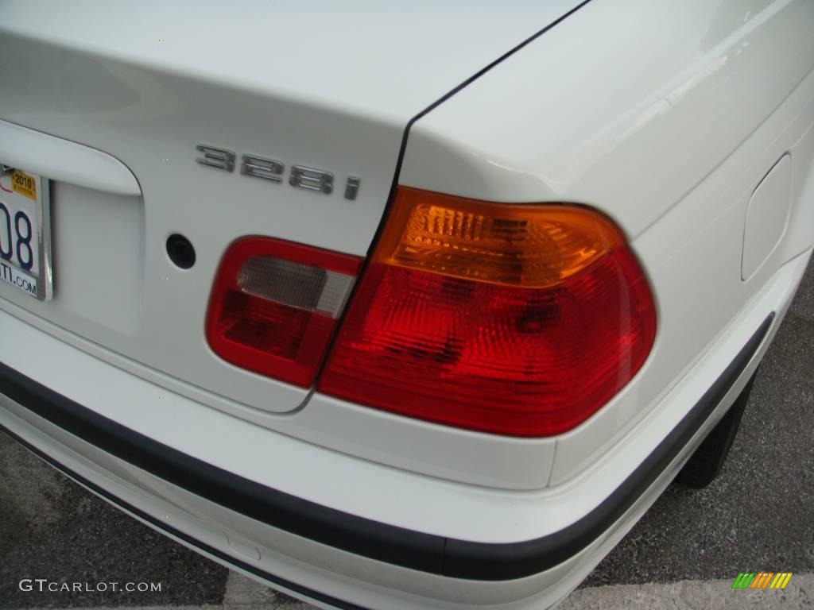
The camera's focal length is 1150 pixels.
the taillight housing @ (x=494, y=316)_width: 0.33m
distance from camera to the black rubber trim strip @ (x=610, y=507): 1.28m
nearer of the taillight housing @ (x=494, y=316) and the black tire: the taillight housing
